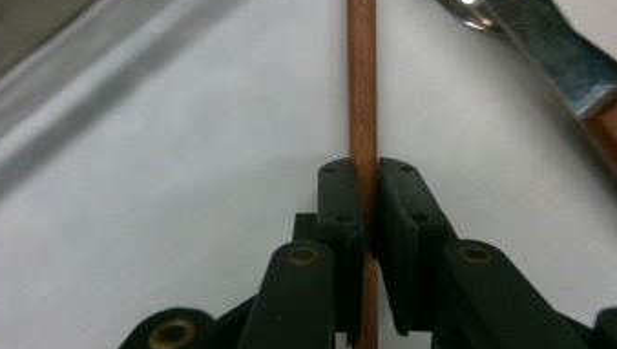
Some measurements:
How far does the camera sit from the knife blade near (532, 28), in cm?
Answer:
9.5 centimetres.
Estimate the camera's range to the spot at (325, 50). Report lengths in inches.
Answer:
4.4 inches.
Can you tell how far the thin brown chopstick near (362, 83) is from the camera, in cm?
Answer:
10.2 centimetres.
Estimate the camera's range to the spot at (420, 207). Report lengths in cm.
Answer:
7.6 centimetres.
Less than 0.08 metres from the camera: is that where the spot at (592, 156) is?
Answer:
No.
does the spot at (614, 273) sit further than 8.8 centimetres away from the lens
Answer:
Yes.
